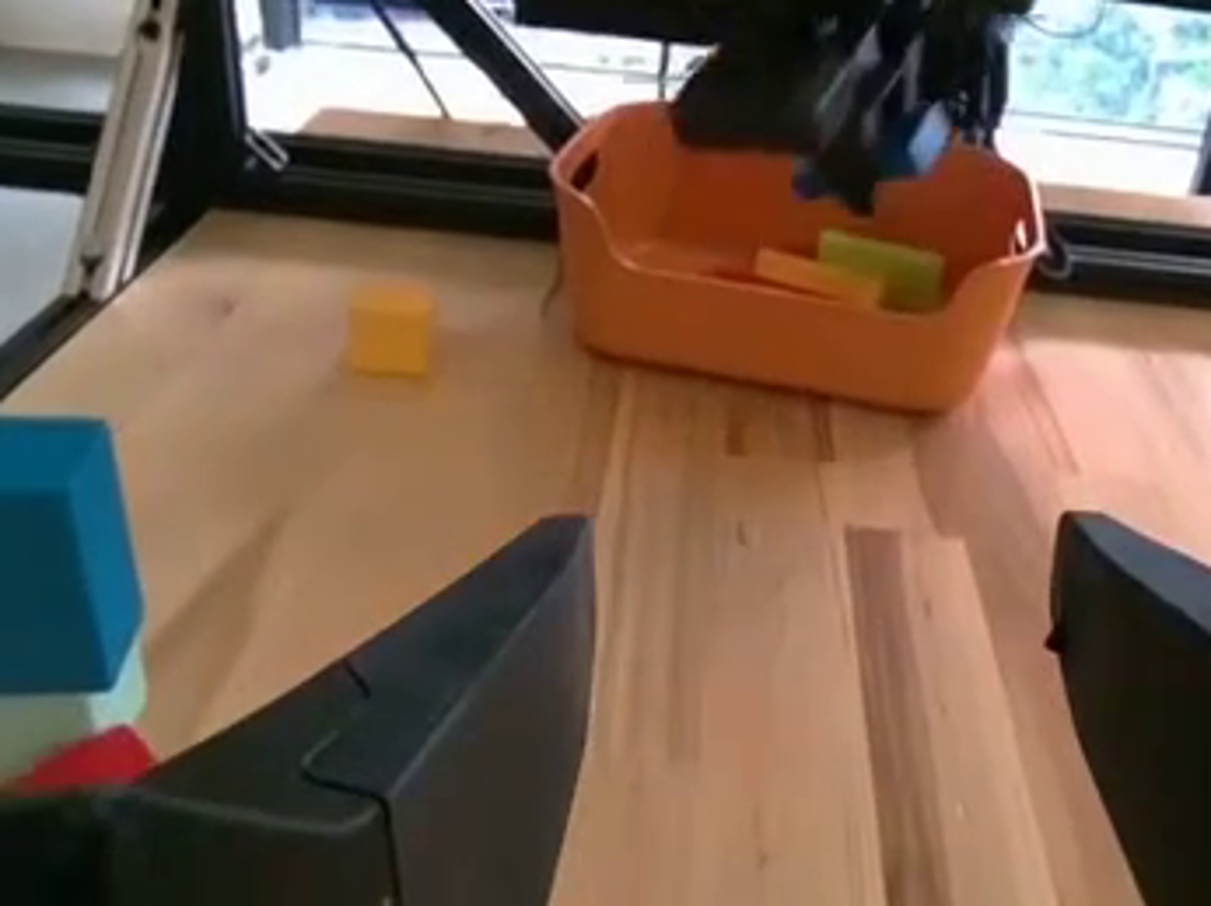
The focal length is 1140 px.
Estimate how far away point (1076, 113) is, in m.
3.372
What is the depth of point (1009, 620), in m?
0.377
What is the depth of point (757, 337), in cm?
47.2
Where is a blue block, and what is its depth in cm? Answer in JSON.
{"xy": [19, 487], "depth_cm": 24.2}
